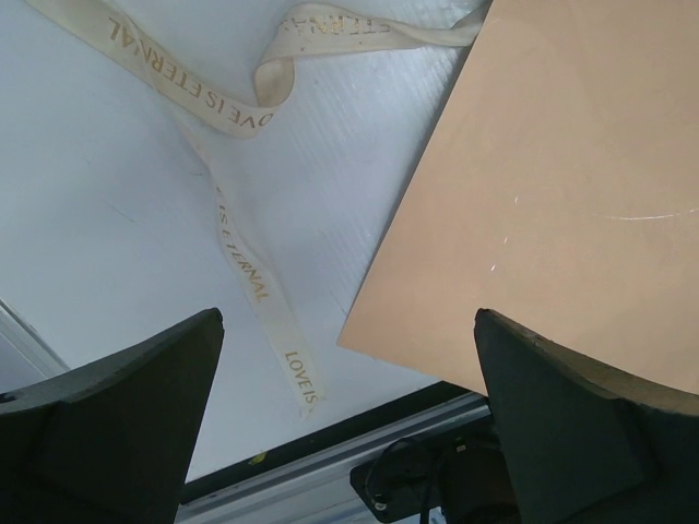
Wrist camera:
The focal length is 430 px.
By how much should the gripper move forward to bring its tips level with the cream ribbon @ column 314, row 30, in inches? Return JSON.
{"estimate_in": 5.8}

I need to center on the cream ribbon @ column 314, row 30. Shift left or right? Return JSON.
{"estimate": "left"}

